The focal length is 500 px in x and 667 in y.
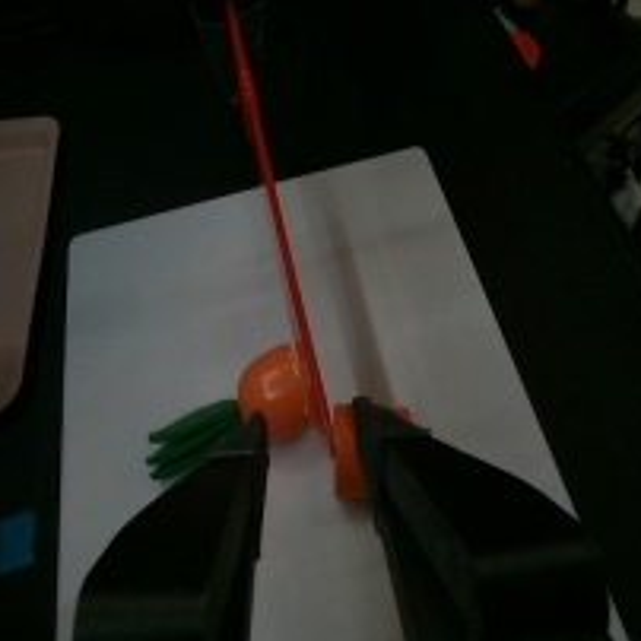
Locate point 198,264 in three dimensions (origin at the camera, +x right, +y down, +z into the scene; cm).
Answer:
(-8.3, -2.8, 33.9)

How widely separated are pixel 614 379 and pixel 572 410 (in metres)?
0.033

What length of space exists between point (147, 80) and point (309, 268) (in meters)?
0.212

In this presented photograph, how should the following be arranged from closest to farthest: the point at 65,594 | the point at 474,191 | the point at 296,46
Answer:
the point at 65,594
the point at 474,191
the point at 296,46

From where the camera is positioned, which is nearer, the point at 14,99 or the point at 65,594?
the point at 65,594

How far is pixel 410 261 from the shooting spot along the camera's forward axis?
13.34 inches

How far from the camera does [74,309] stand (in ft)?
1.063

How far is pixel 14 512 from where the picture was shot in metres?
0.264

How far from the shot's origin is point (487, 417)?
0.946 ft

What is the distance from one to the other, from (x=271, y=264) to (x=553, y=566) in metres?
0.279

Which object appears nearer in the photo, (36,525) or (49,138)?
(36,525)

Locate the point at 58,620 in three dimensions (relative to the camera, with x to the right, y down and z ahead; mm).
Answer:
(-132, 114, 239)

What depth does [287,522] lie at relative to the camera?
260 mm

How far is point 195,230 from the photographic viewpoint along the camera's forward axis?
1.158ft

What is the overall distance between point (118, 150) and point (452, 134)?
0.261 metres

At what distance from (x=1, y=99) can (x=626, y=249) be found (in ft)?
1.641

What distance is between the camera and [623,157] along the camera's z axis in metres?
0.822

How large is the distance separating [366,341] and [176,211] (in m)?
0.159

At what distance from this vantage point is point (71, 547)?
0.837 feet

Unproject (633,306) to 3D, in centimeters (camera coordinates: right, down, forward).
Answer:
(19.9, -0.7, 32.3)

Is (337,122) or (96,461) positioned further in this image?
(337,122)

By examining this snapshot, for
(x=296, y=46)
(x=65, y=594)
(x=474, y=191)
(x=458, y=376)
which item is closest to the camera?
(x=65, y=594)

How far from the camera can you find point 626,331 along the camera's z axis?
31.4 centimetres
